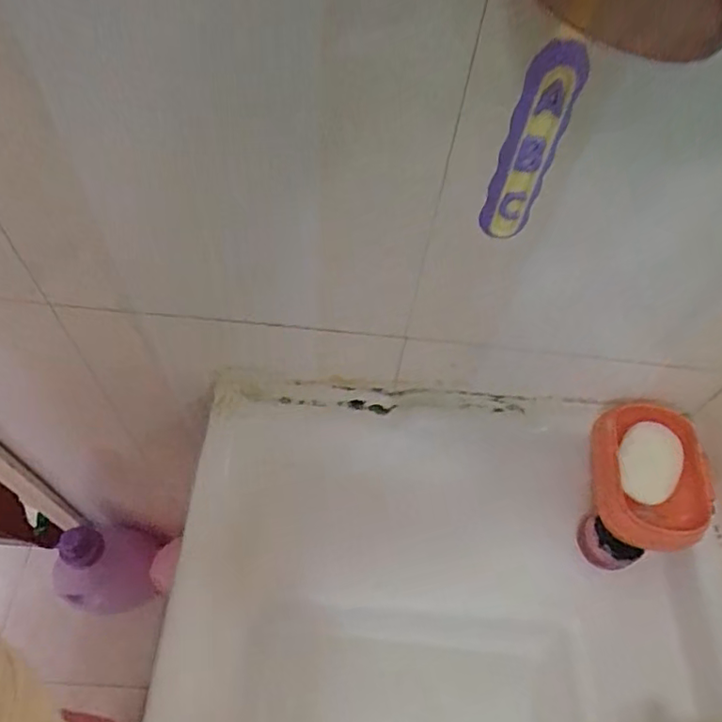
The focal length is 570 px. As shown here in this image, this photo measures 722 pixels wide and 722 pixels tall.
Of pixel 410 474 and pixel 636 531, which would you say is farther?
pixel 410 474

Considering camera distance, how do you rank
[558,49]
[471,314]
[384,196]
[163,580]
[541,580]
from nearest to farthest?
[558,49], [384,196], [471,314], [541,580], [163,580]

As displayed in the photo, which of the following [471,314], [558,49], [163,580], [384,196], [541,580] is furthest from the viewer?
[163,580]

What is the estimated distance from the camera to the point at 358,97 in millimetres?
296

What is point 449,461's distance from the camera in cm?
55.4

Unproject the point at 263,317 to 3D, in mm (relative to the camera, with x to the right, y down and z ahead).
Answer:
(-81, -37, 478)

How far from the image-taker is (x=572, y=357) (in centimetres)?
49.7

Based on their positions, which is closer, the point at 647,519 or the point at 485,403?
the point at 647,519

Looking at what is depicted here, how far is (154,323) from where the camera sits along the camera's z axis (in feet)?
1.645

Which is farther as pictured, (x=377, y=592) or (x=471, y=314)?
(x=377, y=592)

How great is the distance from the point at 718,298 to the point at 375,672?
1.398ft

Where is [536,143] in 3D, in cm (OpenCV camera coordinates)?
(6.4, -8.0, 21.0)

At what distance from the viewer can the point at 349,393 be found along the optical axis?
0.569 meters

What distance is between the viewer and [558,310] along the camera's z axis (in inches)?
17.80

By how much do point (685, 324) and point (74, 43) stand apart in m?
0.441

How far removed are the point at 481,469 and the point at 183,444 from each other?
0.409m

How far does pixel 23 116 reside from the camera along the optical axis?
1.076 ft

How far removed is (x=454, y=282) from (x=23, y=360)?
42.9 cm

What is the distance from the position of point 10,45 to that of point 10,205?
5.23 inches

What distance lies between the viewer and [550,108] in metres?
0.199

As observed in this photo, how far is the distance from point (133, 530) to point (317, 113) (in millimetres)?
935

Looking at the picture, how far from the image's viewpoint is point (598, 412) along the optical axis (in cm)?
54.2

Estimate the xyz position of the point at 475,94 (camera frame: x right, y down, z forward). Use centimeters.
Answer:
(6.1, -14.1, 30.4)
